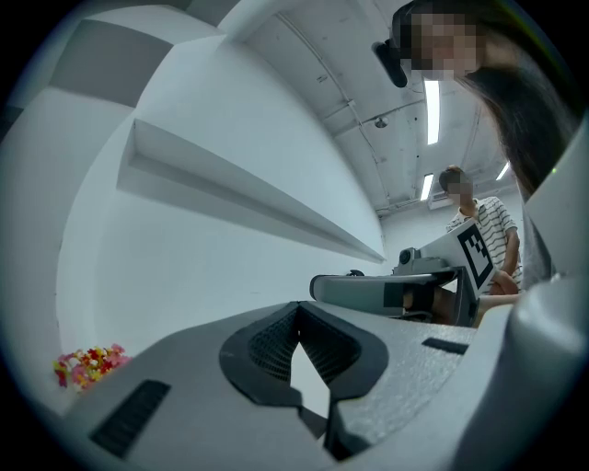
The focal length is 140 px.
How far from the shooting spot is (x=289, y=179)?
683mm

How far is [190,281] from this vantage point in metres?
0.390

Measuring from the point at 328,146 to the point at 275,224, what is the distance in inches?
52.66

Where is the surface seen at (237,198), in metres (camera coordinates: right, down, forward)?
(-0.269, -0.171, 0.610)

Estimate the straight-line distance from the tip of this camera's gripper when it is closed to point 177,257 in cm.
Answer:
47.7

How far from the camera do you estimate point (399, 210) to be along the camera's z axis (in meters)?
4.065

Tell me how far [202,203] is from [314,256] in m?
0.785

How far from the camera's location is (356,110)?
1456mm

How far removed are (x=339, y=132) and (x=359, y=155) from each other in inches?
27.00

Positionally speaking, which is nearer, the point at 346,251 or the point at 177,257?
the point at 177,257

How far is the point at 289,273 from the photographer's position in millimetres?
768

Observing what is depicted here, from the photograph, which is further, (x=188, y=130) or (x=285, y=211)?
(x=285, y=211)

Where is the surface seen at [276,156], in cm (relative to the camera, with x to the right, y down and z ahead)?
(-9.5, -39.3, 64.2)

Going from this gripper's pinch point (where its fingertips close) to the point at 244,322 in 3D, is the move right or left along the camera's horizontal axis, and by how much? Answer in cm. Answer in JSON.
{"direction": "left", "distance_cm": 4.0}

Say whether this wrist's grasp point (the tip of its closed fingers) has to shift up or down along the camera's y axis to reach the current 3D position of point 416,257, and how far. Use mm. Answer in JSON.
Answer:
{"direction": "up", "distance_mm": 28}

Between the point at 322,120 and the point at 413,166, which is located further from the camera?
the point at 413,166

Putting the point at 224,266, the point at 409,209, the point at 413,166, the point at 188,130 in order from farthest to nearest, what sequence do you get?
the point at 409,209 > the point at 413,166 > the point at 224,266 > the point at 188,130

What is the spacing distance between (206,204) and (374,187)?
3626mm

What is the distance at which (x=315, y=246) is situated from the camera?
104.3 cm

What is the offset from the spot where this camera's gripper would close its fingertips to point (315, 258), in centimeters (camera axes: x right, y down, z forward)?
(13.7, 12.6, 89.6)

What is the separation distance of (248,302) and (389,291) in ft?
1.914

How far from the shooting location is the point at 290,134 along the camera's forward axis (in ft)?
2.707

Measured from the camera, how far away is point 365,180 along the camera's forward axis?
2.889m

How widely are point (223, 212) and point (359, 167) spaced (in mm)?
2864

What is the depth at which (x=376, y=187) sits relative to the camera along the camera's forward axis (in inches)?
121.42

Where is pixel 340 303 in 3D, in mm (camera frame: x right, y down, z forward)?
(30, 47, 87)

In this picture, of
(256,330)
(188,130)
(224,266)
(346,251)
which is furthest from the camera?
(346,251)
